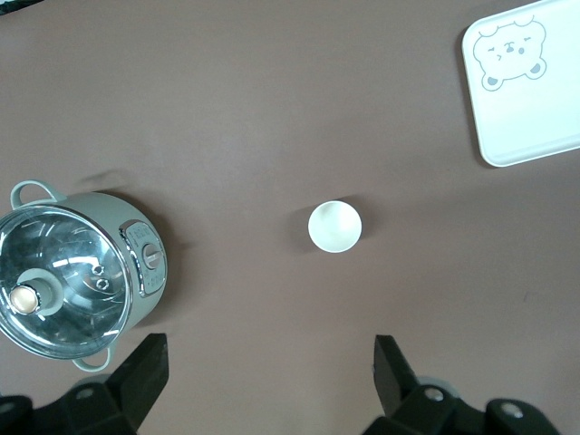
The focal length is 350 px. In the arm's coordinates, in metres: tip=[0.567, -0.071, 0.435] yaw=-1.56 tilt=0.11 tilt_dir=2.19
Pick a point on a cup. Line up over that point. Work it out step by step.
Cup: pixel (335, 226)
Going straight down, the gripper lands at: (309, 225)
Gap right in the image ≈ 0.040 m
Gap up in the image ≈ -0.004 m
Image right, in the arm's axes = (cos(yaw), sin(yaw)) = (cos(-1.56), sin(-1.56)) = (0.011, -1.000)
Image up, in the arm's axes = (-sin(yaw), cos(yaw)) = (1.000, 0.011)
Move = gap right × image right + gap up × image up = 0.040 × (0.011, -1.000) + (-0.004) × (1.000, 0.011) = (-0.004, -0.040) m
Target = tip + move = (0.567, -0.071) + (-0.004, -0.040) = (0.563, -0.111) m
Distance to move = √((-0.004)² + (-0.040)²) = 0.040 m
Already lined up (within 0.02 m)? 0.040 ≥ 0.02, so no
